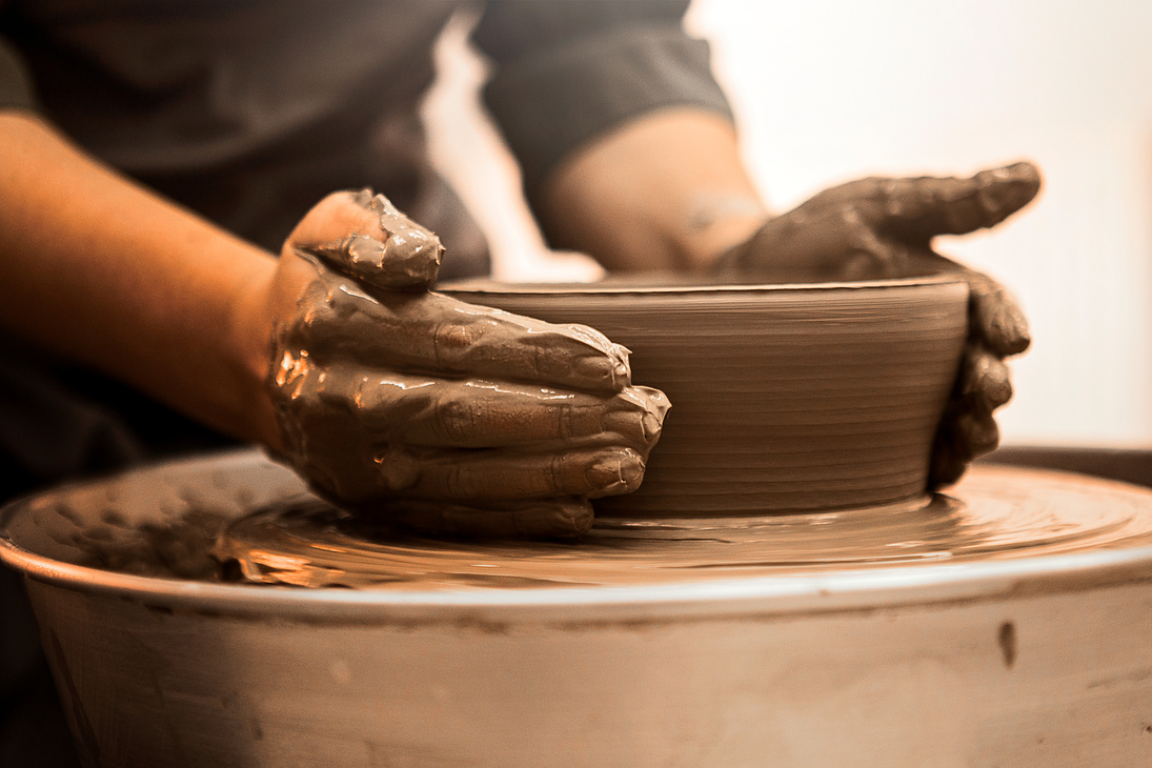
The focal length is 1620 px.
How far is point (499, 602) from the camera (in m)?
0.59
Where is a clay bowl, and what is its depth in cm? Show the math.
Pixel: (772, 383)
Endpoints: (445, 291), (943, 406)
Apparent size = √((943 - 445)² + (406 - 291)²) = 511 px
Real size ≈ 23.5 cm
Depth = focal length · real size / apparent size = 1620 · 23.5 / 511 = 74.5 cm
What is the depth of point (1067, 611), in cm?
61.7
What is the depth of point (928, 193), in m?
0.87
